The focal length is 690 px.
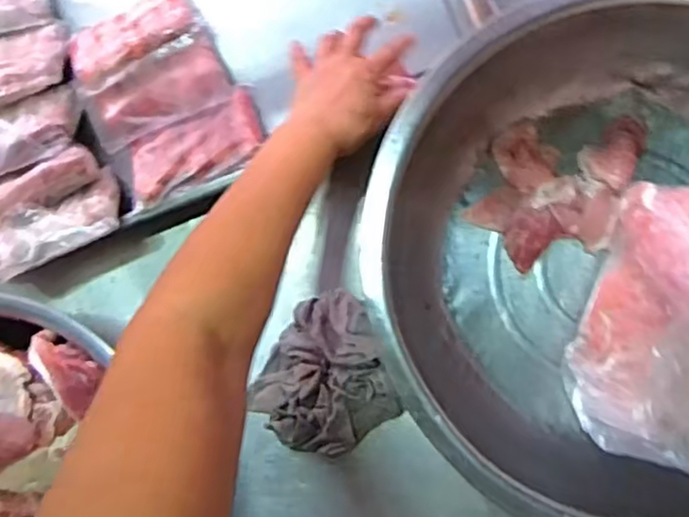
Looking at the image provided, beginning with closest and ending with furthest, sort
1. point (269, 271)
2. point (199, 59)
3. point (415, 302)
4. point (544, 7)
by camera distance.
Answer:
point (269, 271), point (544, 7), point (415, 302), point (199, 59)

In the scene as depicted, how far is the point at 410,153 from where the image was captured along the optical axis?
22.63 inches

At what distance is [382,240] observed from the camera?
570mm

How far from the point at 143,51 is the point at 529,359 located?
48.1 centimetres

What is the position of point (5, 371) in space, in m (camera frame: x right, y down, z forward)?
(-0.291, 0.097, 0.609)

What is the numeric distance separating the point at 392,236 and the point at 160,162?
25.6cm

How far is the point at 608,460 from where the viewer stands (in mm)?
622

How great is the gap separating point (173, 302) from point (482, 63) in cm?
32.7

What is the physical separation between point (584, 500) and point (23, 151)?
631 millimetres

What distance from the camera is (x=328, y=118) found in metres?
0.572

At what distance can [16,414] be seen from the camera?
0.601 m

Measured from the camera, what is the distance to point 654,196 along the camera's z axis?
1.889 feet

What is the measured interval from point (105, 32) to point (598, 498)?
0.646m

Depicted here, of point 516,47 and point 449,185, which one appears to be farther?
point 449,185

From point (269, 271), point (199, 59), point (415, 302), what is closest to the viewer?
point (269, 271)

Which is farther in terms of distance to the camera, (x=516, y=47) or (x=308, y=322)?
(x=308, y=322)

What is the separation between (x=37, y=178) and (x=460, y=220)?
1.337 feet

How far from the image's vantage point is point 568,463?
25.15 inches

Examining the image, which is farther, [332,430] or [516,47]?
[332,430]

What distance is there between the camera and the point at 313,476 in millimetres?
693

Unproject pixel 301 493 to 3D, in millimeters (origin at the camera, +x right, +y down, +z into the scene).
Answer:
(-42, 235, 695)

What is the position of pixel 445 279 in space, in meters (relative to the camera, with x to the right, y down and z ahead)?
(0.099, 0.020, 0.669)

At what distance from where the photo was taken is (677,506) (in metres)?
0.583
